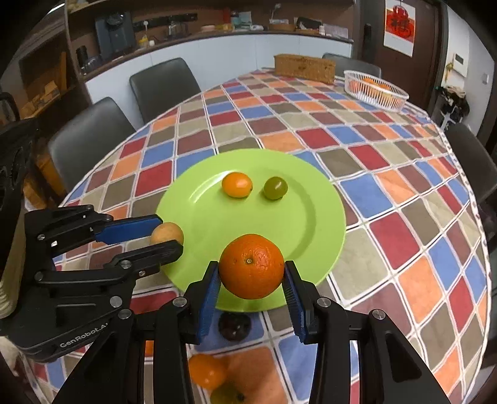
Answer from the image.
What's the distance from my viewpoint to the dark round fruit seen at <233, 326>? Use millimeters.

The depth is 135 millimeters.

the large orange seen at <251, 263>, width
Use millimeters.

39 millimeters

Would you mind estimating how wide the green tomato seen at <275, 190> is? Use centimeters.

I'd put it at 2.9 centimeters.

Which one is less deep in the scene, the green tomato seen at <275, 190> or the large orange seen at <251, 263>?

That's the large orange.

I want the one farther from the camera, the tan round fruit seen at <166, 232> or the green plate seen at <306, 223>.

The green plate, it's more distant.

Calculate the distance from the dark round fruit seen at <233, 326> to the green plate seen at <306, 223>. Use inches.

Roughly 5.1 inches in a straight line.

